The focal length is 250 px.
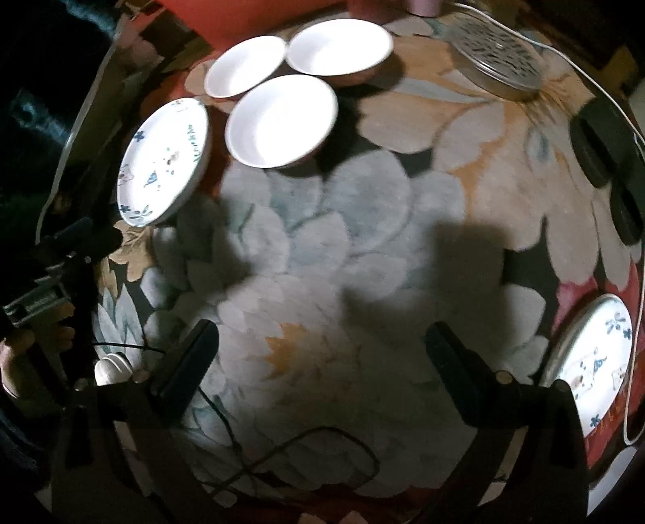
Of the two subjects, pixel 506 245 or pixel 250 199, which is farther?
pixel 250 199

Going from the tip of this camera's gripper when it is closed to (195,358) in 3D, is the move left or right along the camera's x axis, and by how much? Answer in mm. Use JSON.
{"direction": "left", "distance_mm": 51}

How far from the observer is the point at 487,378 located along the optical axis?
6.2cm

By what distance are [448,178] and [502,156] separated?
0.076 m

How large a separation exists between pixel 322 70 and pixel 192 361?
11.95 inches

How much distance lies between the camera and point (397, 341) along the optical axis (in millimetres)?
209

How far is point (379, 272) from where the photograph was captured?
21.8cm

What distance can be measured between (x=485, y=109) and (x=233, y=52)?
0.323 metres

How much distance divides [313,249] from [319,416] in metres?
0.174

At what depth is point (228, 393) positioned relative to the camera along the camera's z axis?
24.5 centimetres

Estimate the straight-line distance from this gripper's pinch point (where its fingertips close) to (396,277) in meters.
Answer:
0.111

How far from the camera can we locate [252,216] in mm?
252

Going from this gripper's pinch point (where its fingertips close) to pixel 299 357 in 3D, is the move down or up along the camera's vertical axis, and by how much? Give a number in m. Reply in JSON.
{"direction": "down", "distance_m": 0.063}

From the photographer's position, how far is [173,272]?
10.81 inches

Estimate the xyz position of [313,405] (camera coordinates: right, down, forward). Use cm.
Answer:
(-0.5, 15.3, 22.2)

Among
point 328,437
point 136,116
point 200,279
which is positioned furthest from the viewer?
point 136,116

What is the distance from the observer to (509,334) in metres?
0.181

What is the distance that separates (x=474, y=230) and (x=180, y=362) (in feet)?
0.789

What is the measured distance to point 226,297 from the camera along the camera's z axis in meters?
0.253

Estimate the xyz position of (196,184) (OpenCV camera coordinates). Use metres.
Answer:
(-0.140, -0.082, 0.252)

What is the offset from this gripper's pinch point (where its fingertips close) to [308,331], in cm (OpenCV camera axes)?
(-1.0, 3.6, 10.0)

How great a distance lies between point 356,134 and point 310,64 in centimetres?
11.2

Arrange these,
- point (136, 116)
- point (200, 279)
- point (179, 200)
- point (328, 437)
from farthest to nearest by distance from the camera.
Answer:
1. point (136, 116)
2. point (200, 279)
3. point (179, 200)
4. point (328, 437)

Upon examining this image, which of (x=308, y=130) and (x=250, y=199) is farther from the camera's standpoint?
(x=250, y=199)

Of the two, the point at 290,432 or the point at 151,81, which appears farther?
the point at 151,81

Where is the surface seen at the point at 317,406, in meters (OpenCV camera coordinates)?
(-0.001, 0.154, 0.221)

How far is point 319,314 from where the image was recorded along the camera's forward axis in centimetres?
22.8
